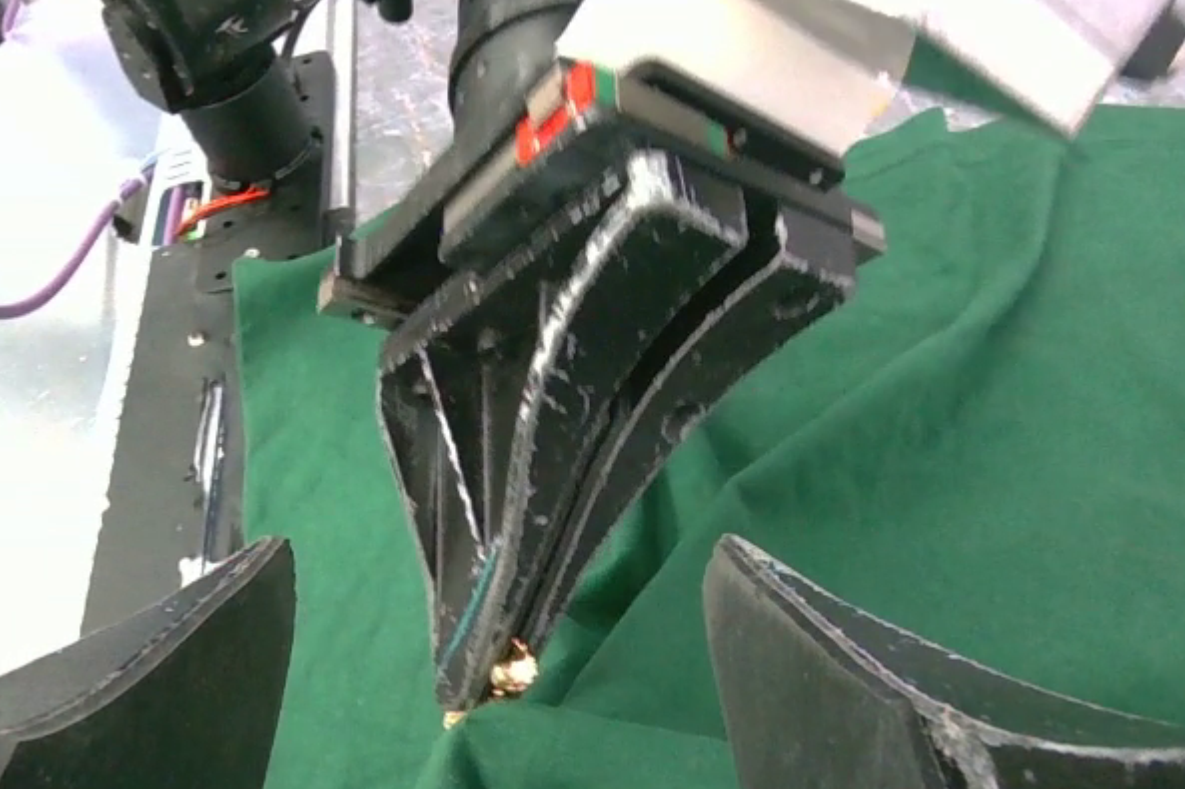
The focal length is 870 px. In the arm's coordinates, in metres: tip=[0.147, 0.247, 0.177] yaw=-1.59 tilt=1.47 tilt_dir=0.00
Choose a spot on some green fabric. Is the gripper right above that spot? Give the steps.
Green fabric: at (996, 456)
Spot straight below the gripper: (533, 630)
Offset right in the image: about 0.153 m
Offset up in the image: about 0.105 m
Image right, in the arm's axes = (cos(yaw), sin(yaw)) = (cos(-1.59), sin(-1.59)) = (-0.019, -1.000)
Image up, in the arm's axes = (-sin(yaw), cos(yaw)) = (1.000, -0.019)
Move = offset right * image right + offset up * image up = 0.153 * (-0.019, -1.000) + 0.105 * (1.000, -0.019) = (0.102, -0.155) m
Target = tip + move = (0.147, 0.247) + (0.102, -0.155) = (0.249, 0.092) m
Distance to move = sqrt(0.102^2 + (-0.155)^2) = 0.186 m
Lined up (within 0.02 m)? 0.186 >= 0.02, so no
